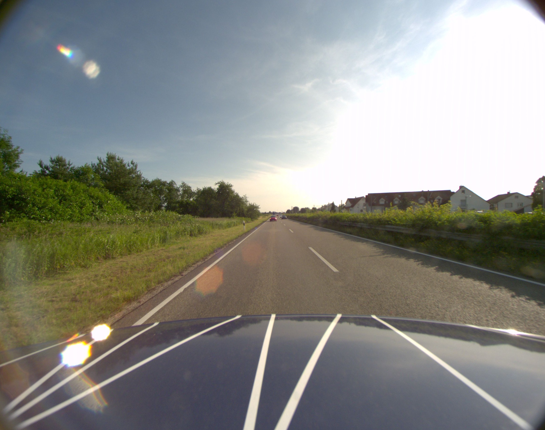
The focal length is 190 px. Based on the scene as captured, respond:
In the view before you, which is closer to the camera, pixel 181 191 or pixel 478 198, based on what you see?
pixel 478 198

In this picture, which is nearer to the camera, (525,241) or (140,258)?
(525,241)

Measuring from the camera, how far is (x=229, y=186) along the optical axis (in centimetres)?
5331

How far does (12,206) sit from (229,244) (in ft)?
50.6

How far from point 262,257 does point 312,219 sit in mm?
25355

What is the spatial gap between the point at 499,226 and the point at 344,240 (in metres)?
6.69

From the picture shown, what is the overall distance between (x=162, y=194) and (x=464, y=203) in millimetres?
77684

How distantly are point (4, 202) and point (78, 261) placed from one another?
11.8m

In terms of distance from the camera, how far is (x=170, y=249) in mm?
10509

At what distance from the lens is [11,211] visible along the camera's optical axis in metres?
12.9

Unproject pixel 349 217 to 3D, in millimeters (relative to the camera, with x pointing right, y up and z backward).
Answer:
(6960, -208, -17639)

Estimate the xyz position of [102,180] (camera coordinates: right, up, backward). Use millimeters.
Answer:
(-22180, 4572, -25609)

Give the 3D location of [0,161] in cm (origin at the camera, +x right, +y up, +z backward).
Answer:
(-1807, 351, -1307)

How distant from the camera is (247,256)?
26.4 feet

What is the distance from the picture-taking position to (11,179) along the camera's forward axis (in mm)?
13684

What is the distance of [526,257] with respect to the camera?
16.1ft

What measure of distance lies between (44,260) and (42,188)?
1447 centimetres

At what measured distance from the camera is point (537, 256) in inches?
181

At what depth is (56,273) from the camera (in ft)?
20.8

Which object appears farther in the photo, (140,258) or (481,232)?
(140,258)

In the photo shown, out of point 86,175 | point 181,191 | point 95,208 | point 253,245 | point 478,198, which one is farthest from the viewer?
point 181,191

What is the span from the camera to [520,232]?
4.96 m

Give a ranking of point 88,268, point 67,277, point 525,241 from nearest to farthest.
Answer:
point 525,241 < point 67,277 < point 88,268
